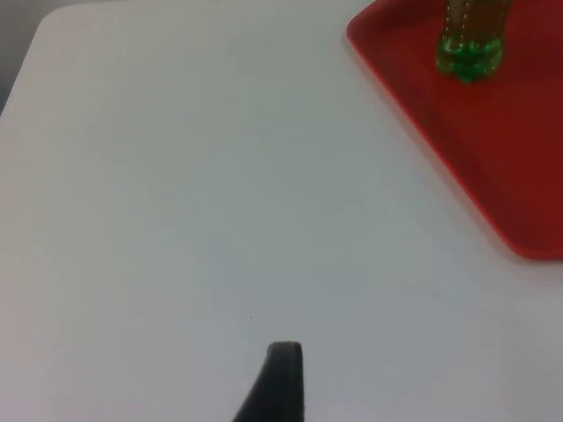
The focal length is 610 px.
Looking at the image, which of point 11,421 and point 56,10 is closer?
point 11,421

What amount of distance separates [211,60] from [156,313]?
12.37 inches

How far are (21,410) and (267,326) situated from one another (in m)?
0.176

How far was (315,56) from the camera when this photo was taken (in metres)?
0.650

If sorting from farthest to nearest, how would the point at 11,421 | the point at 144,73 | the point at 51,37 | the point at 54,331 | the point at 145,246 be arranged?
the point at 51,37 > the point at 144,73 > the point at 145,246 > the point at 54,331 > the point at 11,421

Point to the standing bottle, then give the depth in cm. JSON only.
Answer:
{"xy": [472, 22], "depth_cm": 55.4}

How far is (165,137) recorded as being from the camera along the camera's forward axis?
0.584 m

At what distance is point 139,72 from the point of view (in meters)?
0.654

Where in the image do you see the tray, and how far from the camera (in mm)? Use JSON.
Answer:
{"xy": [511, 157], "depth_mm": 531}

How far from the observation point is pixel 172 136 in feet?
1.916

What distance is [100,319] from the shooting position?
0.457m

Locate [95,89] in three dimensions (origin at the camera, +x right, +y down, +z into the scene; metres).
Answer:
(-0.194, -0.127, 0.641)

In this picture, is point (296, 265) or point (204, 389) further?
point (296, 265)

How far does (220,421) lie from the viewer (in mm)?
399

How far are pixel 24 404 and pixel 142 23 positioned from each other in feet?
1.514

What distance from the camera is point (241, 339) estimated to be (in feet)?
1.435

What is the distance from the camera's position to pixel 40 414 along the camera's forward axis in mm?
412

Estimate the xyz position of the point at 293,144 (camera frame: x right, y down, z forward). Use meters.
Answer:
(0.011, -0.062, 0.564)

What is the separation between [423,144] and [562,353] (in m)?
0.216
